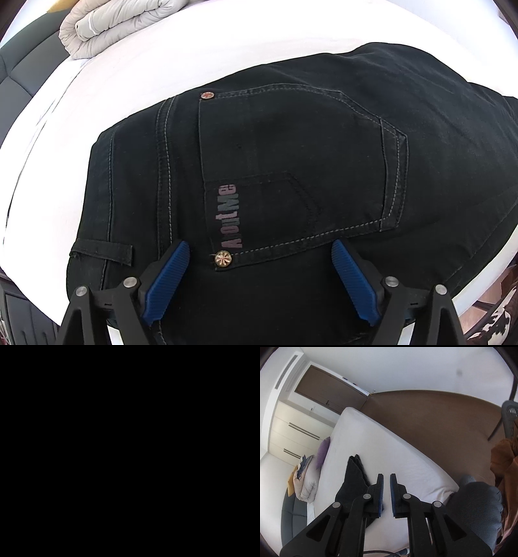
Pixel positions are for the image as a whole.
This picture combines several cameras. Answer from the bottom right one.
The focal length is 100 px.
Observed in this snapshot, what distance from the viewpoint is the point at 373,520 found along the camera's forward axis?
189 millimetres

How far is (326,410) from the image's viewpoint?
2557mm

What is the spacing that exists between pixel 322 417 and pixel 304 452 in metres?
1.16

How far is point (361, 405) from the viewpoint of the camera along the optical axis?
308.5cm

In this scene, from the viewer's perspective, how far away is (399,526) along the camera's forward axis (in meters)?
0.14

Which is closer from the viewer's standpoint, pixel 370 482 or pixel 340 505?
pixel 340 505

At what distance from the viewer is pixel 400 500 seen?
7.8 centimetres

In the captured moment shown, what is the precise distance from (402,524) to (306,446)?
10.311 feet

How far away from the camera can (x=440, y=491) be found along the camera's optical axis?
0.13 m

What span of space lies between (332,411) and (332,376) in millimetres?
1186

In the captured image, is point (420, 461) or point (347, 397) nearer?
point (420, 461)

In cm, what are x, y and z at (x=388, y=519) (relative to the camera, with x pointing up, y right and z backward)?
(-13.8, 0.4, -16.3)

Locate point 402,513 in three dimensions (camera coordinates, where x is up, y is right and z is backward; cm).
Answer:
(-5.0, 1.2, -6.6)

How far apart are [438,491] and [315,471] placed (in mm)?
1578

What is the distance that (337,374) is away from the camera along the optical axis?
6.950 feet

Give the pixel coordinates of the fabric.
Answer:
[353,476]

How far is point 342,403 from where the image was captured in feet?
9.03

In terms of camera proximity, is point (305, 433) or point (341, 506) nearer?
point (341, 506)
